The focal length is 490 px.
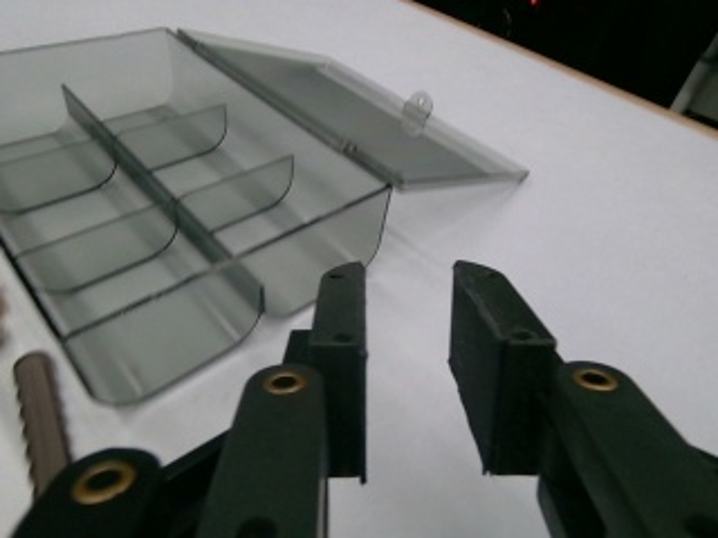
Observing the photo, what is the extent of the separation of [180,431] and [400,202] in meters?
0.154

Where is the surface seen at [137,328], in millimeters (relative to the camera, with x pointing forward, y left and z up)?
(139, 63, -17)

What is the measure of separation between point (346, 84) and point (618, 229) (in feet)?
0.679

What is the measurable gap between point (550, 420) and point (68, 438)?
146mm

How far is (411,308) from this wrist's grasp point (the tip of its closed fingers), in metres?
0.094

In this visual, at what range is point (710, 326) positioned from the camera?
0.712 feet

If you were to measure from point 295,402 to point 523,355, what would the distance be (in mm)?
35

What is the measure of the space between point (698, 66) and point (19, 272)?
5.818ft

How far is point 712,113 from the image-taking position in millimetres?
1451

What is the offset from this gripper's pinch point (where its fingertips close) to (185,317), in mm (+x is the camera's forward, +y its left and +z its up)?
(38, 64, -8)

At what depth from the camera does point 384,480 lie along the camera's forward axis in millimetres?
153

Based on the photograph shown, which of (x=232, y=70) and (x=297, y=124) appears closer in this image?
(x=297, y=124)

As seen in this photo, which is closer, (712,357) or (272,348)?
(272,348)

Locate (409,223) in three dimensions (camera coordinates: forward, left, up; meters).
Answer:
(0.245, -0.026, 0.023)

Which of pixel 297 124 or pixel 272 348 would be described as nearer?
pixel 272 348

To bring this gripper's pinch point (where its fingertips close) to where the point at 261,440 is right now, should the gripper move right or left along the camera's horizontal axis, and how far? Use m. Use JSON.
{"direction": "left", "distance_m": 0.022}

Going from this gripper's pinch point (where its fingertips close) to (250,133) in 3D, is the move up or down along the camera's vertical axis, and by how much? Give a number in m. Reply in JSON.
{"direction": "up", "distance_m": 0.076}

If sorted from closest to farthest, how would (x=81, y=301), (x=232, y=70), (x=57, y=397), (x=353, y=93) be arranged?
(x=57, y=397) → (x=81, y=301) → (x=232, y=70) → (x=353, y=93)

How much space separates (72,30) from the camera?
0.364 metres

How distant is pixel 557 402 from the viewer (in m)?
0.067

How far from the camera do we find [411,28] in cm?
45.2

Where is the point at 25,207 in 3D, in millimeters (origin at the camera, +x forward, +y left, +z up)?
(219, 149, 28)

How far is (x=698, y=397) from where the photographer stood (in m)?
0.188

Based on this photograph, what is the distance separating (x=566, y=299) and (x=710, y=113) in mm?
1648

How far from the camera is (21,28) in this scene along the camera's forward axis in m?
0.354

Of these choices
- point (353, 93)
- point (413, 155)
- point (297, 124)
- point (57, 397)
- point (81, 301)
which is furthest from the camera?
point (353, 93)

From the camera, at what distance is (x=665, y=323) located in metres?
0.215
